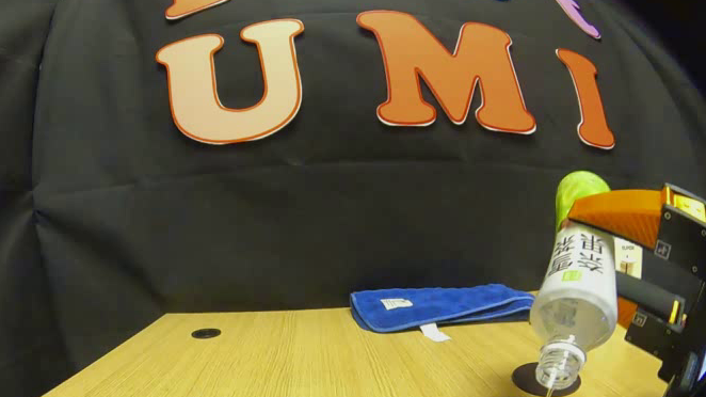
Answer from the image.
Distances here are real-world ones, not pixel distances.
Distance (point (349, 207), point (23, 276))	687mm
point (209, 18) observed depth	619mm
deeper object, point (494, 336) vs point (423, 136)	Point (423, 136)
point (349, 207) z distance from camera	655mm
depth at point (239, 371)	362mm
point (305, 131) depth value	639mm
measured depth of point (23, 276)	425mm
